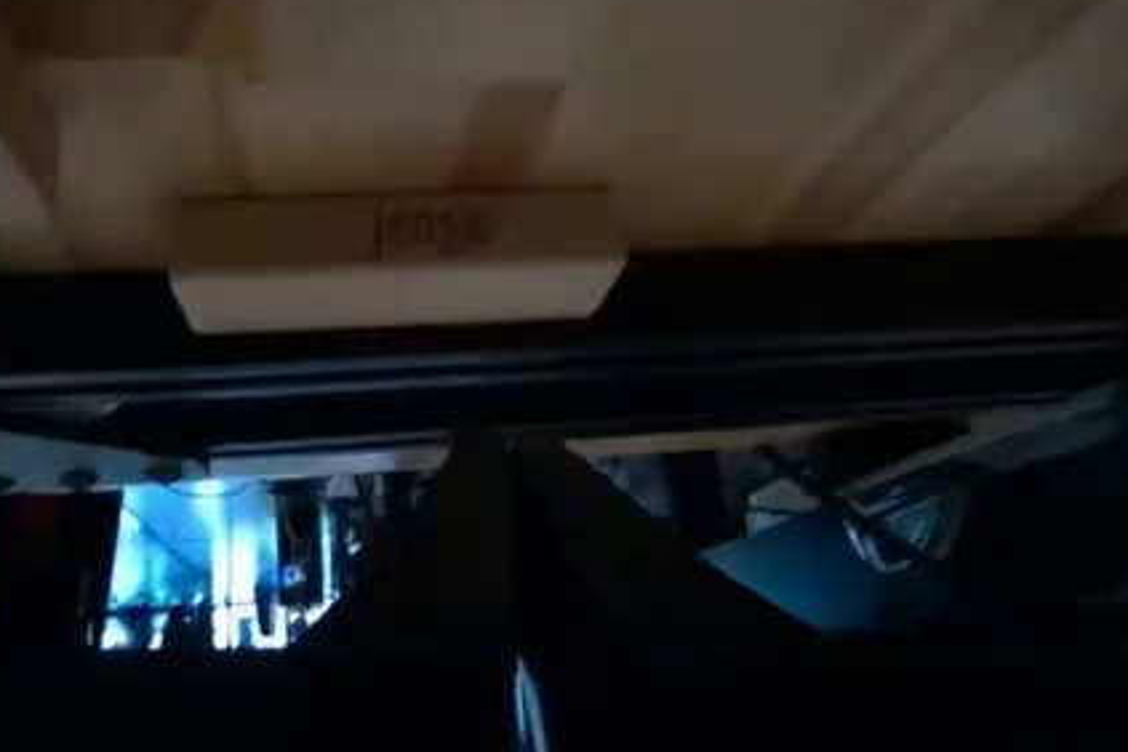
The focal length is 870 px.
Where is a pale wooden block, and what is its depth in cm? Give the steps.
Position in the image: (305, 262)
Edges: (171, 269), (621, 251)
Size in pixels = sqrt((621 - 171)^2 + (269 - 251)^2) = 450 px
Actual size ≈ 7.5 cm
Depth = focal length * actual size / size in pixels = 870 * 7.5 / 450 = 14.5 cm
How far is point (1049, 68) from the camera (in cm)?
13.0
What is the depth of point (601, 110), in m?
0.131
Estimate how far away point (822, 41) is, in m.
0.120
